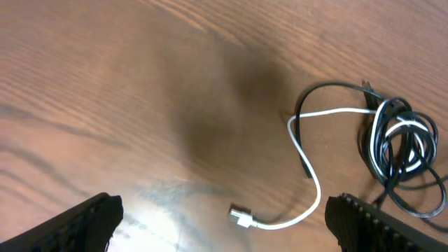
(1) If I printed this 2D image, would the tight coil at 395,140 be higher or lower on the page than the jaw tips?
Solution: higher
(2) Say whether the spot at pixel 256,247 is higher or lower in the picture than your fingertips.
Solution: lower
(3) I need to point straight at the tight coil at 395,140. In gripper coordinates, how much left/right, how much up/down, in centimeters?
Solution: 24 right, then 8 down
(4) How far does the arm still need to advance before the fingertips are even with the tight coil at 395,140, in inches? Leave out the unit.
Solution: 8
